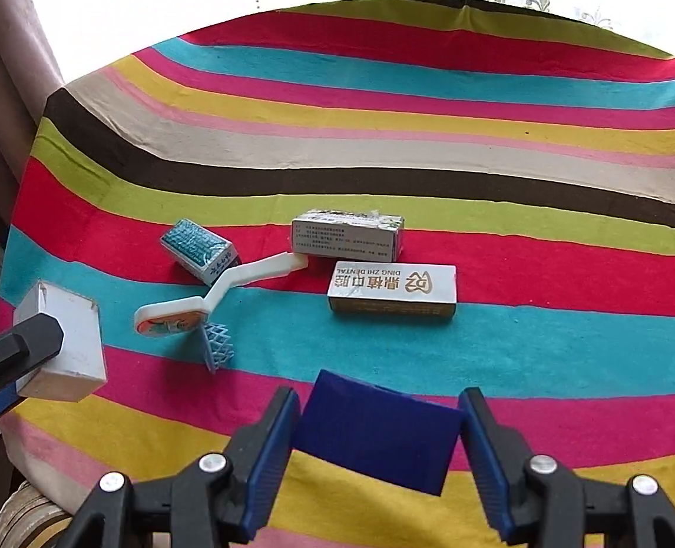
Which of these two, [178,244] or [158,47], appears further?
[158,47]

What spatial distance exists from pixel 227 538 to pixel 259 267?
0.624 feet

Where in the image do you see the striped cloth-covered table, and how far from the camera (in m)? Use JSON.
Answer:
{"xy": [492, 127], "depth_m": 0.370}

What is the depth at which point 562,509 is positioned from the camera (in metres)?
0.050

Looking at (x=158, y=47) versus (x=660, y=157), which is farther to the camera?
(x=158, y=47)

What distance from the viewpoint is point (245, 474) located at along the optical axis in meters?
0.072

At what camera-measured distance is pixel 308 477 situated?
166 millimetres

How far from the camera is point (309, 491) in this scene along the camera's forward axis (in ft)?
0.527

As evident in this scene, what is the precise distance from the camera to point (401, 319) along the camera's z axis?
8.68 inches

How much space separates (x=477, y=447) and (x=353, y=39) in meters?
0.525

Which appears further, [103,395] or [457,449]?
[103,395]

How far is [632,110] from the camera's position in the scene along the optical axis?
1.078ft

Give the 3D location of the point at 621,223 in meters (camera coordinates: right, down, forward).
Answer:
(0.249, -0.051, 0.248)

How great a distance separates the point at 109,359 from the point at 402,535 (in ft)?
0.786

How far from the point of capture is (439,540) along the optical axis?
134 mm

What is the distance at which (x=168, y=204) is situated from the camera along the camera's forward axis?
33.7 cm

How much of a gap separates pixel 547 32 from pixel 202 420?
0.616 meters

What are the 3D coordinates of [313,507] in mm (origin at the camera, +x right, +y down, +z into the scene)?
(-15, 116, 155)
